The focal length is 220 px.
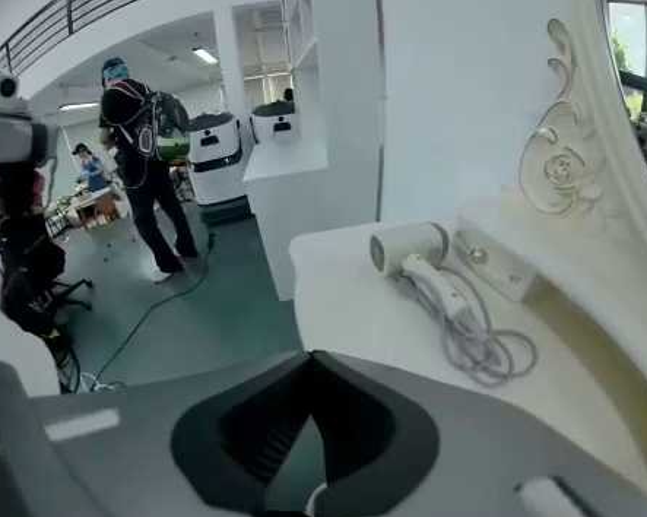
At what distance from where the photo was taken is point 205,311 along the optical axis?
4.358 ft

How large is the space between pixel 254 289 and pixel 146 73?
16.879 ft

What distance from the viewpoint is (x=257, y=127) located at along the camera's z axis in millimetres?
1987

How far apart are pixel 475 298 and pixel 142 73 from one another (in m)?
5.92

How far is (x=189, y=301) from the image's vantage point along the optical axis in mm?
1402

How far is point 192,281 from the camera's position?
1561 mm

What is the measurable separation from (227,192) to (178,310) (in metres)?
1.33

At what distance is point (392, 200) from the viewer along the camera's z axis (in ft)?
3.19

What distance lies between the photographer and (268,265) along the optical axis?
1.65m

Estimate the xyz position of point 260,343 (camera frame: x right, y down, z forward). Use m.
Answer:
(-0.341, 0.471, 1.142)

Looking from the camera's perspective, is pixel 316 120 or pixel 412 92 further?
pixel 316 120

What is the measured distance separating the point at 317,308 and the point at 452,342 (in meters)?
0.19

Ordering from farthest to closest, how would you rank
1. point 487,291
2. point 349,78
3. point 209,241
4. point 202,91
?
1. point 202,91
2. point 209,241
3. point 349,78
4. point 487,291

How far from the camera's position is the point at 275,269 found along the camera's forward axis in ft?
3.95

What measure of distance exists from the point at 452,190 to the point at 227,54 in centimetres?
309.0

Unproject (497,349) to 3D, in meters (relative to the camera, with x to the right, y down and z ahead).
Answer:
(0.223, 0.118, 0.233)

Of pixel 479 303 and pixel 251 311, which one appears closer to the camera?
pixel 479 303

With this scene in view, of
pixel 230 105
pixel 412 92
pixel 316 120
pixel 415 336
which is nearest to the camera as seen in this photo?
pixel 415 336

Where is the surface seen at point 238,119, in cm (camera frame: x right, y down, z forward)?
(-106.2, -176.4, 238.7)

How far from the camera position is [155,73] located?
2.90 m

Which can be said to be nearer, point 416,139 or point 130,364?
point 416,139

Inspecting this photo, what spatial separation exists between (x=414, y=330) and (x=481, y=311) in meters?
0.12

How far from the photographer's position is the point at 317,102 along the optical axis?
1.33 m
